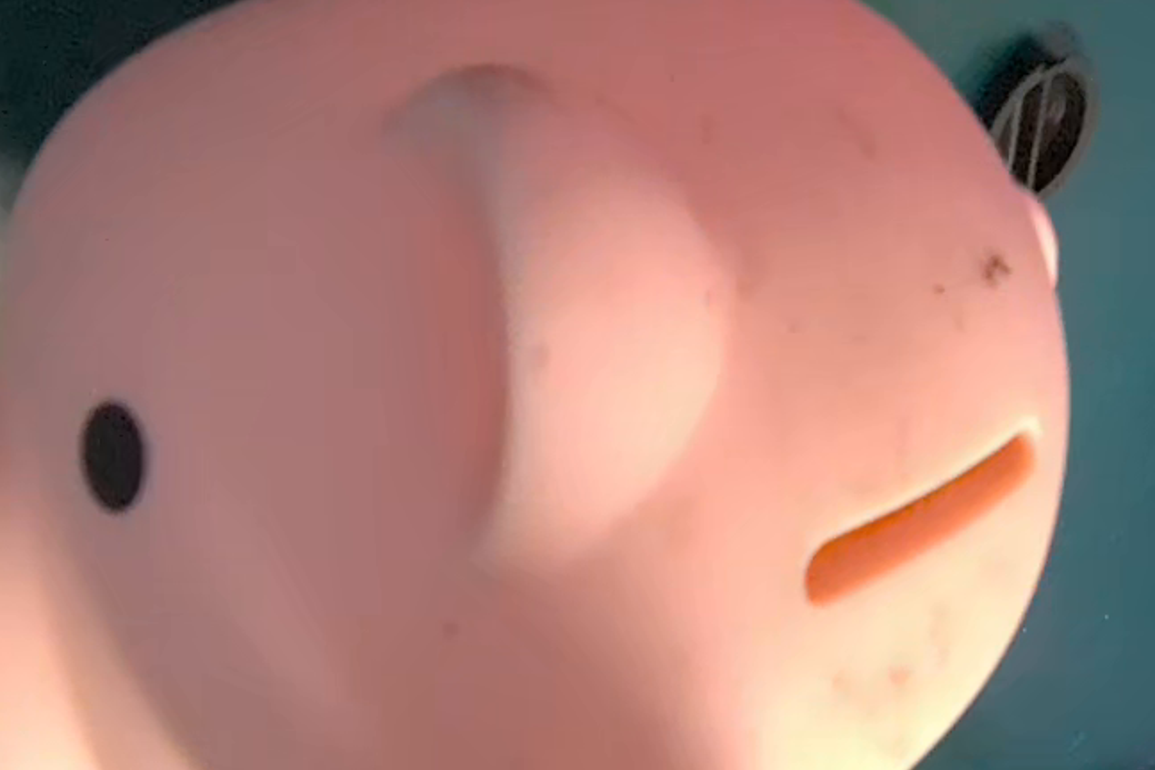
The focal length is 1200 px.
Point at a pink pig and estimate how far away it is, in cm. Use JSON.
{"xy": [482, 496], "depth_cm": 8.4}
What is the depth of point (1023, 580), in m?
0.120
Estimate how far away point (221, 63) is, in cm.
10.3
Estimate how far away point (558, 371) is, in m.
0.082
